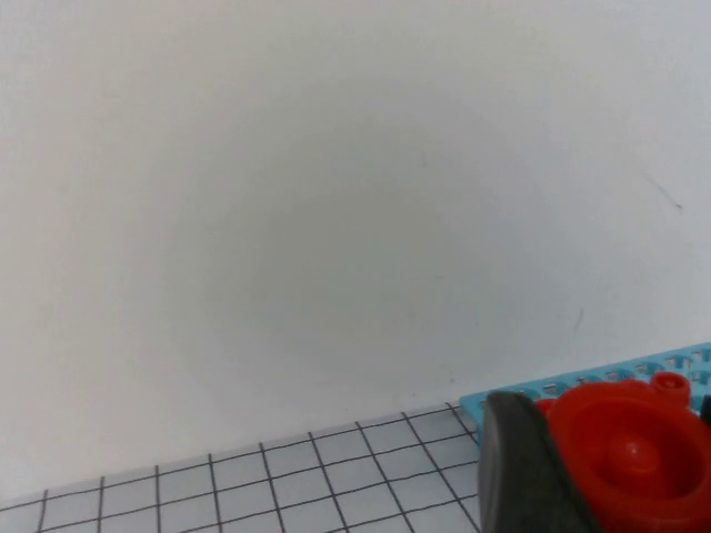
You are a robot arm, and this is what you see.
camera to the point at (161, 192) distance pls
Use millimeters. 562 millimeters
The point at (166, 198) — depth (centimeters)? 56.5 centimeters
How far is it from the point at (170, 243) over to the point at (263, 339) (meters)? 0.128 meters
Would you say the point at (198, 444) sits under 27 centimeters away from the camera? no
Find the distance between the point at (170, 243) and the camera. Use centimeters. 58.2 centimeters
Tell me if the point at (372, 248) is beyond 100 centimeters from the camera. no
